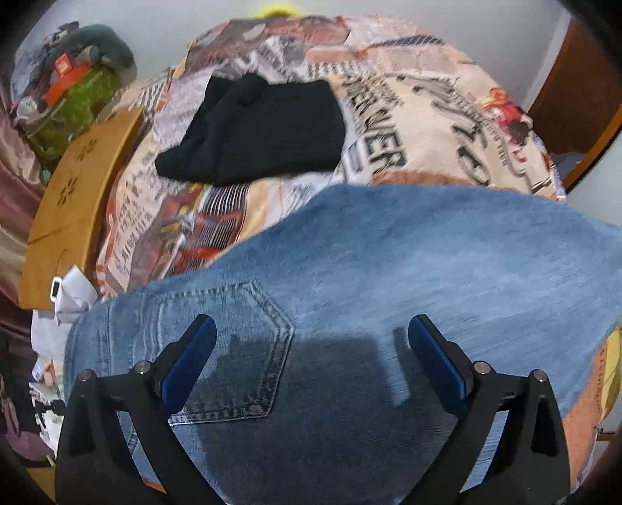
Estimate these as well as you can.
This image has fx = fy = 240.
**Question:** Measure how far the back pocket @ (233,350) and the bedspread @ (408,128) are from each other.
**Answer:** ~28.9 centimeters

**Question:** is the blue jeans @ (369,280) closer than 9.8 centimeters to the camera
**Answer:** no

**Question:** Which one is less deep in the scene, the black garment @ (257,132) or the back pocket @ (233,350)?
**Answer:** the back pocket

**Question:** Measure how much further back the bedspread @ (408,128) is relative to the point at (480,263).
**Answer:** ~9.7 centimeters

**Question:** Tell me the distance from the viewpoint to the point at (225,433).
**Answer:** ~11.4 centimeters

